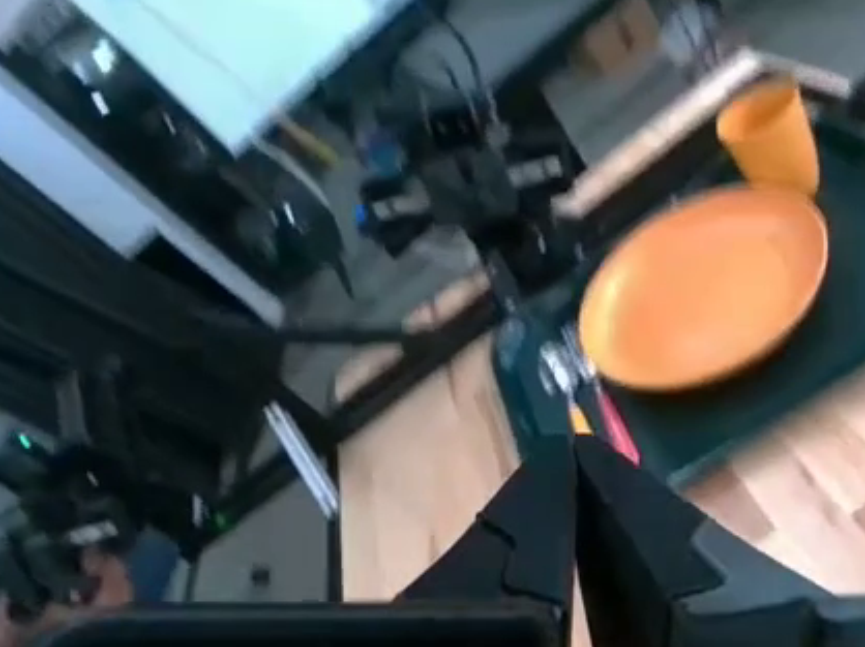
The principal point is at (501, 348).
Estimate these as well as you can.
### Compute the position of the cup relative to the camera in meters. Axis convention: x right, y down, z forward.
[0.232, -0.196, 0.607]

